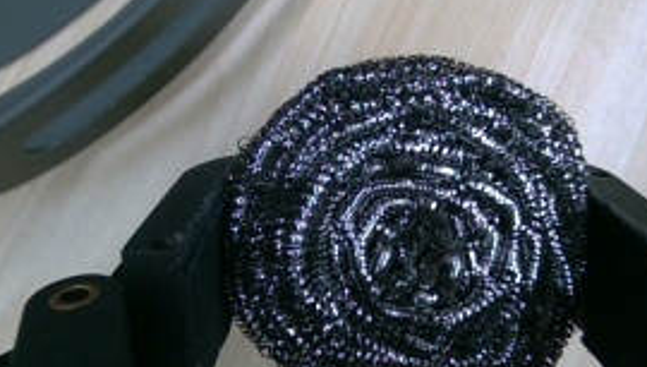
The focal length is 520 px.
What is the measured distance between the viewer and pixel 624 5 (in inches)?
6.41

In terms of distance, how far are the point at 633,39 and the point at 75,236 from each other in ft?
0.61

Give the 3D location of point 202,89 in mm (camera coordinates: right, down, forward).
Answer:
(-37, -29, 161)

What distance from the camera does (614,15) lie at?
162 mm

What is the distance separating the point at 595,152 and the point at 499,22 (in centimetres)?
5.1

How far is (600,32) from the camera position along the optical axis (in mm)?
162

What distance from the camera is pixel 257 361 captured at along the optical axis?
0.15 m

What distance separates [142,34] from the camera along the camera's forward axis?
0.424 feet

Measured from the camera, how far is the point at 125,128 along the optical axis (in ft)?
0.53

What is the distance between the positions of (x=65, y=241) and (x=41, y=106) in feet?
0.16

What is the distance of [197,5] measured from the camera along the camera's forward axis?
0.14 m

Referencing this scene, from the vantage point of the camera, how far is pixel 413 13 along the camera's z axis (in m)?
0.16

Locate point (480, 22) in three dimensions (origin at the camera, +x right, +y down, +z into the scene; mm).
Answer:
(50, -51, 162)

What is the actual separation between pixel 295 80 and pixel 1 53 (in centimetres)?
9.1

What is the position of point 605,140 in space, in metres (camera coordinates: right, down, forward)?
(0.089, -0.014, 0.159)

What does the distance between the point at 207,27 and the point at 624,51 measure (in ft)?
0.43

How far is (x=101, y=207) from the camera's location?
0.519ft

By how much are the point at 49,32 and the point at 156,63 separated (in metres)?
0.04
